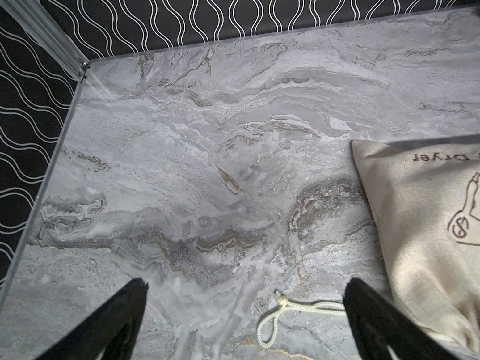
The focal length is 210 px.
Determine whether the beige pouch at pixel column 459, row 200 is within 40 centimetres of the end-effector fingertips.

yes

